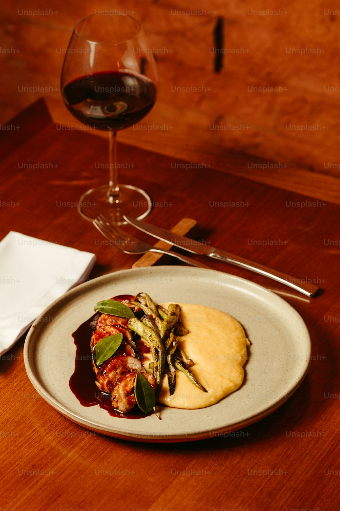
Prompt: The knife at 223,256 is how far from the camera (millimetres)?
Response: 905 millimetres

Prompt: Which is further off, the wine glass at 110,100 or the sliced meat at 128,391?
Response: The wine glass

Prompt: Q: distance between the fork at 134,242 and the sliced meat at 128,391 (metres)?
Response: 0.251 metres

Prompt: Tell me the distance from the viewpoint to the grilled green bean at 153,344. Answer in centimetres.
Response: 75.5 centimetres

